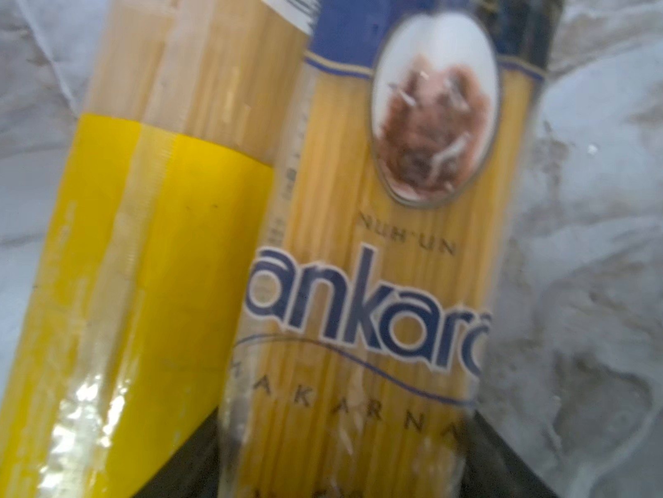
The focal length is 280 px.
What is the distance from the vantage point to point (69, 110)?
0.125 meters

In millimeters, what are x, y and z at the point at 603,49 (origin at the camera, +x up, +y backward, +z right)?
(74, -105, 107)

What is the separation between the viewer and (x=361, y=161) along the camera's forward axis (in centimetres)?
7.5

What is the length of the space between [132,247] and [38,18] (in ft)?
0.427

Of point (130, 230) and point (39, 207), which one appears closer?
point (130, 230)

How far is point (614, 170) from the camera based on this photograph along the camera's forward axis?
10.0cm

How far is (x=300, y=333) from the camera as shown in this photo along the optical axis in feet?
0.226

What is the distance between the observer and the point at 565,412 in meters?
0.095

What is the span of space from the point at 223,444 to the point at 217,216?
0.056 meters

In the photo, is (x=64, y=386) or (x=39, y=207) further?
(x=39, y=207)

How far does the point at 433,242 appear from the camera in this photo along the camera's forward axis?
0.074 meters

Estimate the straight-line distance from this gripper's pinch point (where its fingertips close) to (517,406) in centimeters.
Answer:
6.3

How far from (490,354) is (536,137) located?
0.262 feet

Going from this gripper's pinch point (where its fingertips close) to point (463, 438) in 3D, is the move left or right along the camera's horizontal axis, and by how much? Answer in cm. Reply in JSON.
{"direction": "right", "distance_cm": 3.1}

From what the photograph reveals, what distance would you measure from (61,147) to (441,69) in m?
0.154

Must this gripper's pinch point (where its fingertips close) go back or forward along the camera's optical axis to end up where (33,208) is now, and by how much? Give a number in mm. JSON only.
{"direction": "forward", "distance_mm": 28}

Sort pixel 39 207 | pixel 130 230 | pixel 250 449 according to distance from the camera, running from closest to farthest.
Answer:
pixel 250 449, pixel 130 230, pixel 39 207

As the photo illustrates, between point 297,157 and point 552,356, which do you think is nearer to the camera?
point 297,157

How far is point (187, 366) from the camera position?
82 millimetres

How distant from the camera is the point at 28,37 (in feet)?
0.427

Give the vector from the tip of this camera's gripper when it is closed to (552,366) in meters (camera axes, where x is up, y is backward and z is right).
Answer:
(0.011, -0.002, 0.076)

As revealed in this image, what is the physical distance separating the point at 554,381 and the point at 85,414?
148mm

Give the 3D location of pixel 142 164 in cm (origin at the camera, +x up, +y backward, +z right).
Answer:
(2.3, -8.6, -5.6)

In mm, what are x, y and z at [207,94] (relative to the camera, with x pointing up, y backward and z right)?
(44, -86, -37)

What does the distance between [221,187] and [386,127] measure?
0.051 m

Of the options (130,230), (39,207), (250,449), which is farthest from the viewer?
(39,207)

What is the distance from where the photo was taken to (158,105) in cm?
8.7
